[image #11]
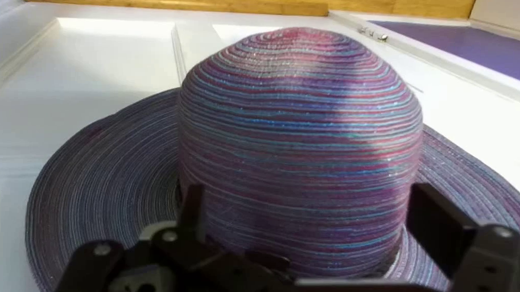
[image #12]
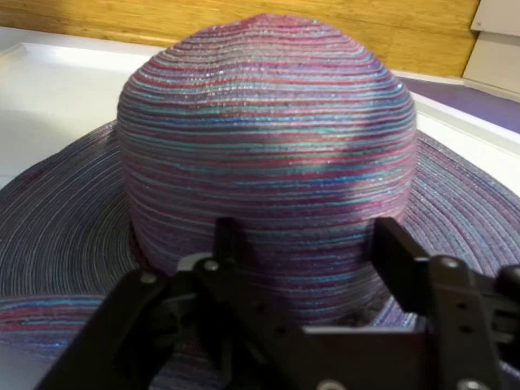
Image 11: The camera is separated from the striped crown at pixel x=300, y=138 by twenty centimetres.
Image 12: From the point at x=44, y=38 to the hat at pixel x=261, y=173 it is one hundred seven centimetres.
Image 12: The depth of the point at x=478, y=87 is one hundred forty-two centimetres.
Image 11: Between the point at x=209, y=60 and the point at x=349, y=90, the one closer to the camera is the point at x=349, y=90.
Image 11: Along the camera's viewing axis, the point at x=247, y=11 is one hundred twenty-seven centimetres out.
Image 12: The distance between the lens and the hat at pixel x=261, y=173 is fifteen centimetres.
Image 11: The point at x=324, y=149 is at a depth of twenty centimetres.
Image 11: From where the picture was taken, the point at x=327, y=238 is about twenty centimetres away.
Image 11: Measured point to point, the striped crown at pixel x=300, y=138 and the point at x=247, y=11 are one hundred seventeen centimetres apart.
